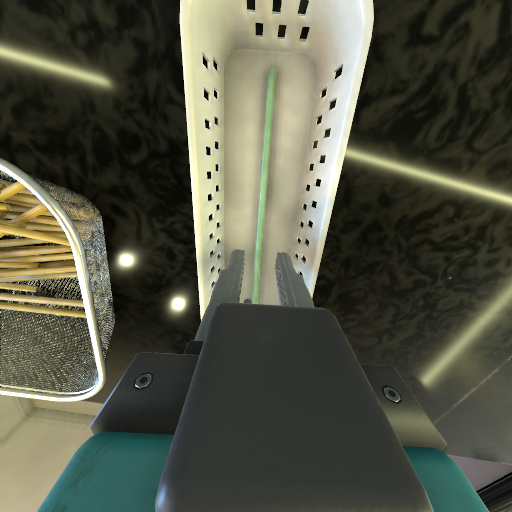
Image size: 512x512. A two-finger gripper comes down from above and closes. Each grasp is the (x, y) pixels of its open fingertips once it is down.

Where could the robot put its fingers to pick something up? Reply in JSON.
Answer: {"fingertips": [[245, 210], [276, 212]]}

